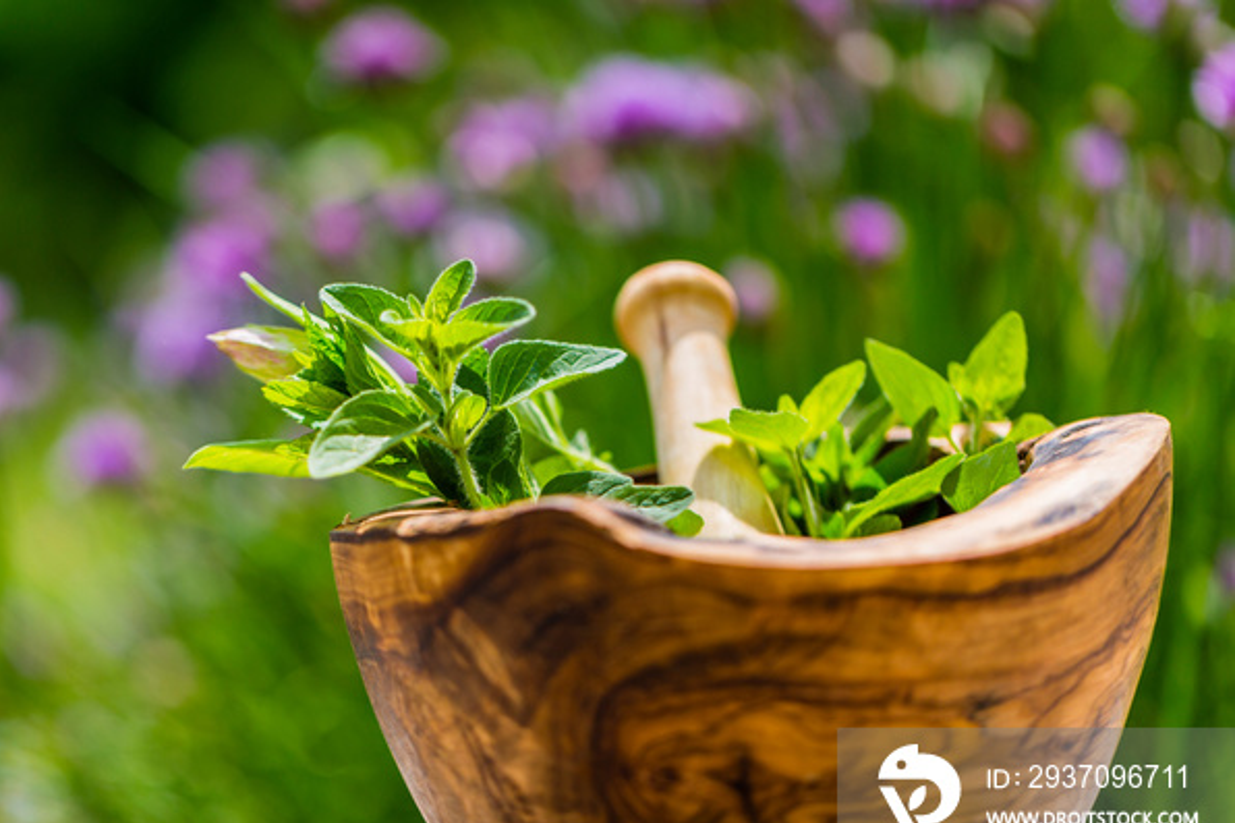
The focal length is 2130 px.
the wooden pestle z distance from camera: 39 centimeters.
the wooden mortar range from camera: 29 centimeters.
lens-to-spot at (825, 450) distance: 37 centimeters.
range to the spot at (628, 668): 30 centimeters.
